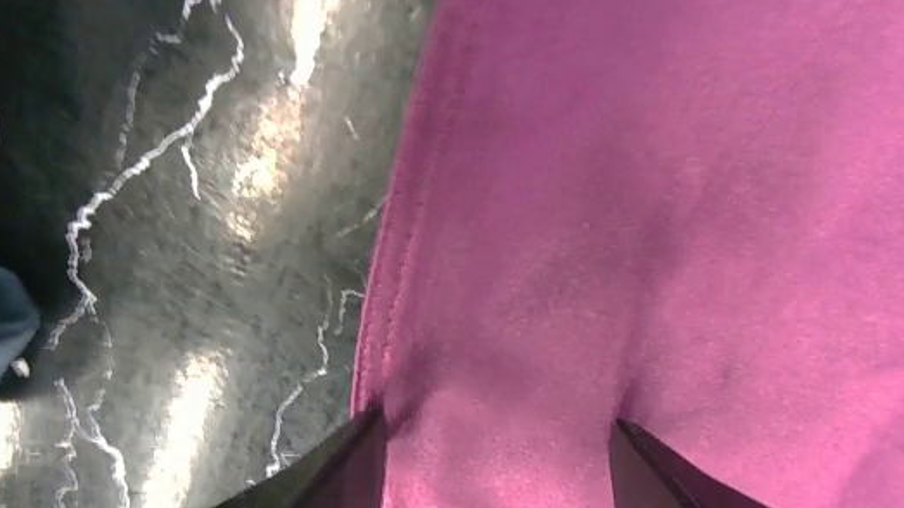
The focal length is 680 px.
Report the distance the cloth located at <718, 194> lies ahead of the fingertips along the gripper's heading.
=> Approximately 0.7 inches.
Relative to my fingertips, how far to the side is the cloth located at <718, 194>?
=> 1.6 inches right.
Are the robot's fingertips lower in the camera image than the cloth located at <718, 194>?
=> Yes.
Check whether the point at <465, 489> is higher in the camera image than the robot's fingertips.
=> No.
